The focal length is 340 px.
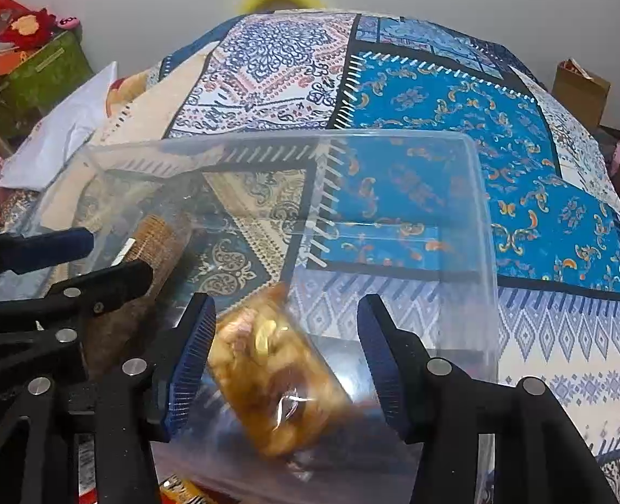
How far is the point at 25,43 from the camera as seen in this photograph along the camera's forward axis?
81.6 cm

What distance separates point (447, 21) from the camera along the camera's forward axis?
0.91m

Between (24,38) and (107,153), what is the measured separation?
4.426 feet

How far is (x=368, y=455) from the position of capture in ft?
0.47

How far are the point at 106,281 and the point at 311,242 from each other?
12.6 cm

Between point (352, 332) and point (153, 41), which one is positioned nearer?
point (352, 332)

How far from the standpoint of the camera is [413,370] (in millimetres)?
79

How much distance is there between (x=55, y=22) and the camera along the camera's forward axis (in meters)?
0.93

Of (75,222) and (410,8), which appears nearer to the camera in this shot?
(75,222)

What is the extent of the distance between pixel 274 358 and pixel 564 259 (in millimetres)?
199

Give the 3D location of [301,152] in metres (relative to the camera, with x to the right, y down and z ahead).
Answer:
(-0.006, -0.075, 0.247)

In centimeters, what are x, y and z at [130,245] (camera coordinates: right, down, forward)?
(-11.0, -0.2, 18.6)

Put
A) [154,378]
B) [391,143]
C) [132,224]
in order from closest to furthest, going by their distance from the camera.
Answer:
[154,378], [391,143], [132,224]

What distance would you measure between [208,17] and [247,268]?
4.154 ft

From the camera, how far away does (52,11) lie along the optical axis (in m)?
0.93

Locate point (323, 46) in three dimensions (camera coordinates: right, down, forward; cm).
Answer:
(1.9, -22.7, 32.3)

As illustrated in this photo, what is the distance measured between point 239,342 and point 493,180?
0.657 ft

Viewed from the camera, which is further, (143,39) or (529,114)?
(143,39)

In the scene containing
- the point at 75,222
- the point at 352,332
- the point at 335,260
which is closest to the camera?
the point at 352,332

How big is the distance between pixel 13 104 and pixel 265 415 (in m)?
1.59

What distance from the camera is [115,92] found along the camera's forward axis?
1.877 ft

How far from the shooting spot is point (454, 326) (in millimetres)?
171

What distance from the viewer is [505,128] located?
0.897ft
